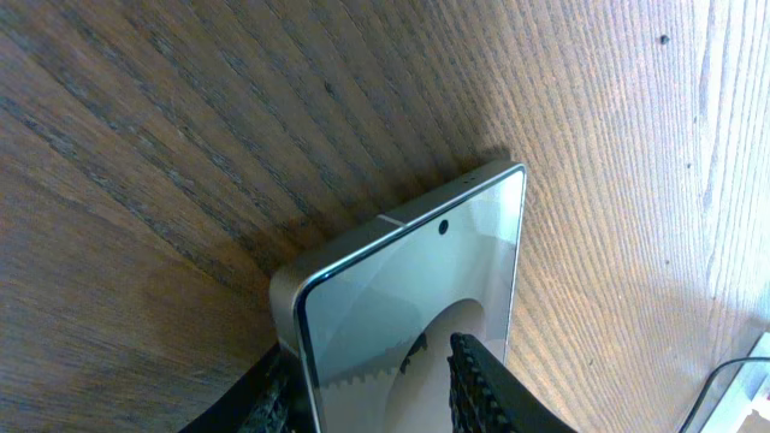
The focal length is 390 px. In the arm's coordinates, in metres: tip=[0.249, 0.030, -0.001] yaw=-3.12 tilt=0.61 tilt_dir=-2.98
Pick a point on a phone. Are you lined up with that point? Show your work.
Phone: at (404, 283)
Where the gripper would land, going straight down: (384, 355)
Offset right in the picture ≈ 0.003 m
Offset up in the picture ≈ 0.021 m
Picture right, in the arm's axes = (cos(yaw), sin(yaw)) = (cos(-3.12), sin(-3.12)) = (-1.000, -0.022)
Picture up, in the arm's axes = (-sin(yaw), cos(yaw)) = (0.022, -1.000)
Move = offset right × picture right + offset up × picture up = 0.003 × (-1.000, -0.022) + 0.021 × (0.022, -1.000) = (-0.003, -0.021) m
New position = tip + move = (0.249, 0.030) + (-0.003, -0.021) = (0.246, 0.009) m
Distance to move = √((-0.003)² + (-0.021)²) = 0.021 m
Lined up (within 0.02 m)? 0.021 ≥ 0.02, so no
